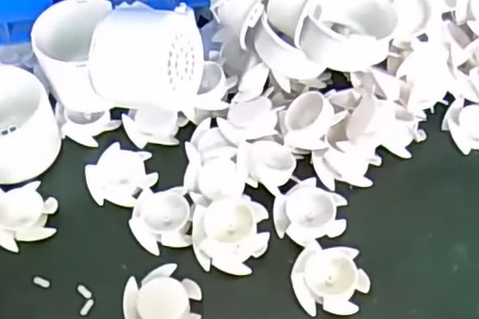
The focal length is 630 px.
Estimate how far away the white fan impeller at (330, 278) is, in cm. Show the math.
Edges: (290, 279), (370, 280)
Real size ≈ 4.3 cm
Size in pixels = sqrt((370 - 290)^2 + (280 - 279)^2) = 80 px
Distance from the camera = focal length * real size / size in pixels = 630 * 4.3 / 80 = 33.9 cm
